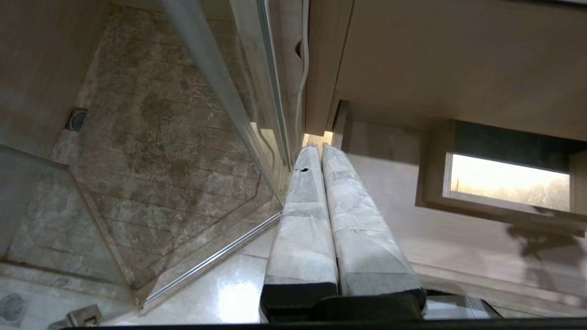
Query: Does the gap between the lens and the surface at (128, 183) exceed 40 centimeters?
A. No
B. Yes
Result: B
Query: Does the gap between the lens and the surface at (560, 229) exceed 30 centimeters?
A. No
B. Yes
Result: B
Query: Does the gap between the lens and the surface at (119, 173) exceed 200 centimeters?
A. No
B. Yes
Result: A
Query: Does the gap between the lens and the surface at (129, 85) exceed 260 centimeters?
A. No
B. Yes
Result: A
Query: Does the gap between the lens and the surface at (104, 18) exceed 59 centimeters?
A. Yes
B. No
Result: A
Query: Does the gap between the lens and the surface at (505, 233) exceed 33 centimeters?
A. No
B. Yes
Result: B
Query: Looking at this photo, what's the depth of the surface at (490, 96)?
A. 51 centimeters
B. 28 centimeters
C. 96 centimeters
Result: A
Query: How far is it from the surface at (560, 229) over to the surface at (104, 18)?
A. 80 centimeters
B. 168 centimeters
Result: B
